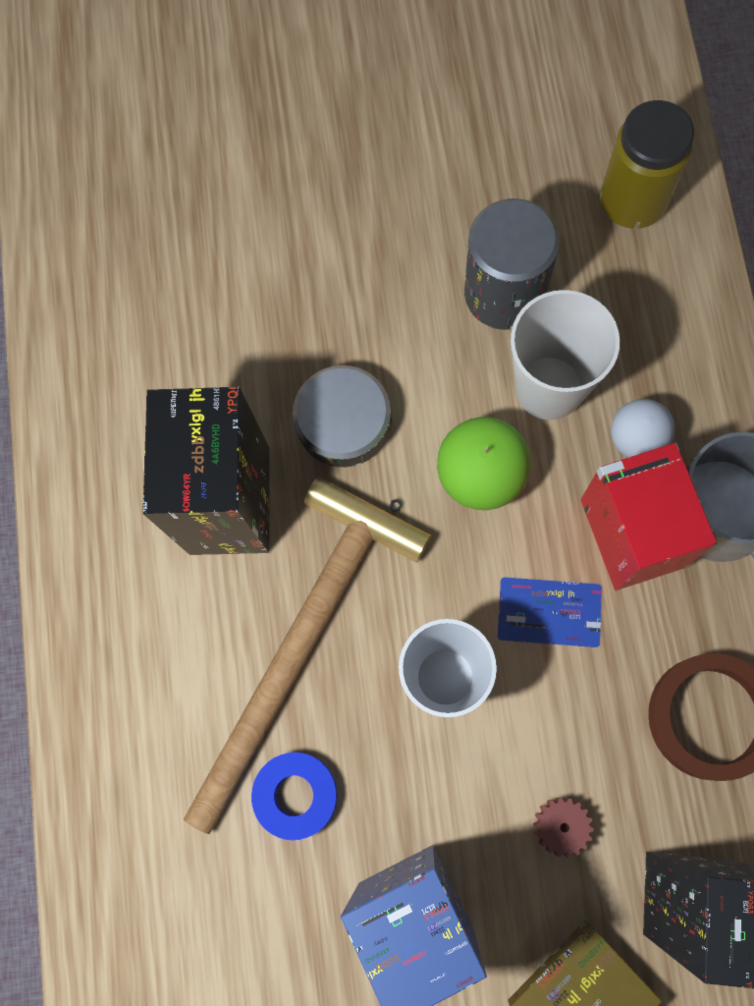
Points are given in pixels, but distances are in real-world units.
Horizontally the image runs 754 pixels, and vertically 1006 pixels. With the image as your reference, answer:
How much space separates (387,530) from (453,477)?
0.074 metres

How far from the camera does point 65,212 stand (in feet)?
3.380

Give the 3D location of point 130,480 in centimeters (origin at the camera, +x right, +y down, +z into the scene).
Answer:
(-22.0, -2.0, 96.6)

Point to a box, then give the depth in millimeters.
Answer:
(206,471), 794 millimeters

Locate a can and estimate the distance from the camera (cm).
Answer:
(509, 260), 88.0 cm

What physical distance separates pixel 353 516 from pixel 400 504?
46 millimetres

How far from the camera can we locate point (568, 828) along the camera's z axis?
2.830ft

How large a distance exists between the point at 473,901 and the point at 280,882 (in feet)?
0.514

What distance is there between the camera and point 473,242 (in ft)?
2.906

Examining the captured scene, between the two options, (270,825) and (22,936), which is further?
(22,936)

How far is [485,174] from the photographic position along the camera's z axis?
102.0 centimetres

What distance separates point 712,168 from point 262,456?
0.499 m

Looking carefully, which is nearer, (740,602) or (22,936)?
(740,602)

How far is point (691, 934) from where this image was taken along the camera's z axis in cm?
71.1

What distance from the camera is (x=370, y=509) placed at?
92.5cm

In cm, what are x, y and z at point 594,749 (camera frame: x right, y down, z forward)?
(17.9, 20.3, 89.5)

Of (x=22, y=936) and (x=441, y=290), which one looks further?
(x=22, y=936)

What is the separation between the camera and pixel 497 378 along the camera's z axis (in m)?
0.973

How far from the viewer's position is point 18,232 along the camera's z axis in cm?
102.8
